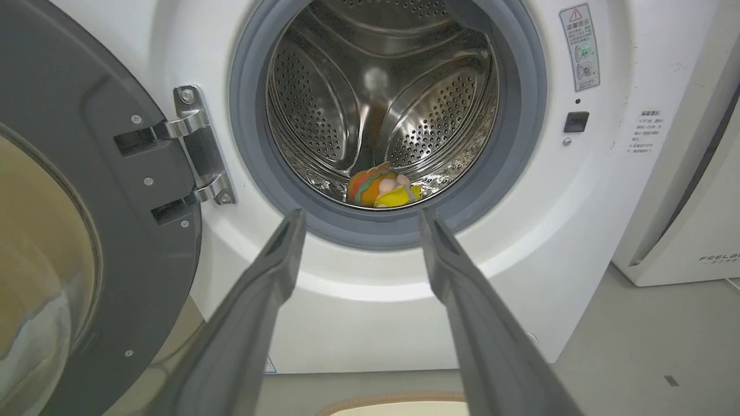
1. Which of the surface at 199,75 and the surface at 51,247 is at the front, depth-wise?
the surface at 51,247
2. Report the depth difference of the surface at 359,251 with respect to the surface at 536,191.
5.7 cm
3. Determine whether the surface at 409,345 or the surface at 563,15 is closer to the camera.
the surface at 563,15
4. Give me the depth of the surface at 608,83.
27.8 cm
